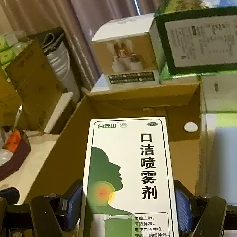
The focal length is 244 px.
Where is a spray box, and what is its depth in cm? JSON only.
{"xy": [128, 181], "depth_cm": 13.1}
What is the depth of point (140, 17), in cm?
53.2
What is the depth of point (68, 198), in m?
0.109
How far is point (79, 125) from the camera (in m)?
0.426
